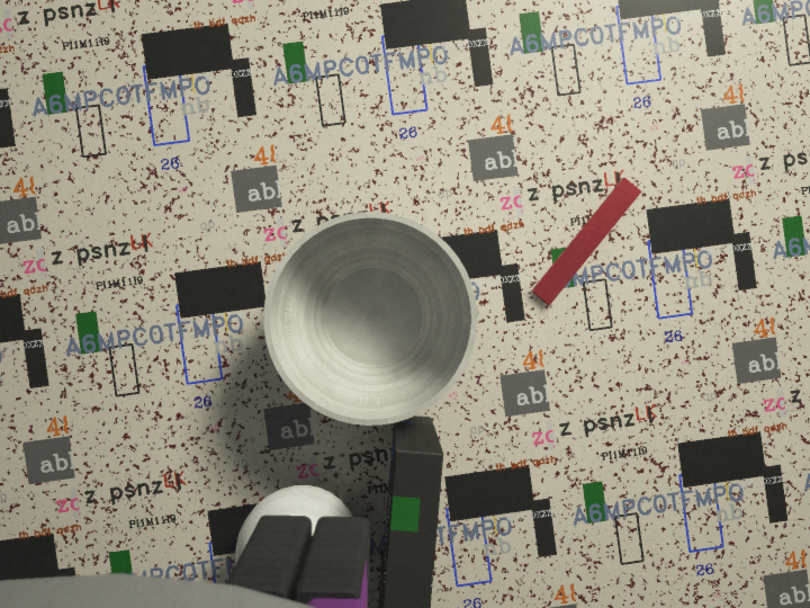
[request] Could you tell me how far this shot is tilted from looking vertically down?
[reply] 1°
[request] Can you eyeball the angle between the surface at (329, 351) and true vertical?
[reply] 42°
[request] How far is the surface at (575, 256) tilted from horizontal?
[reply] 0°
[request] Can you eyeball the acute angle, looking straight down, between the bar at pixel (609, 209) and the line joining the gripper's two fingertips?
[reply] 52°
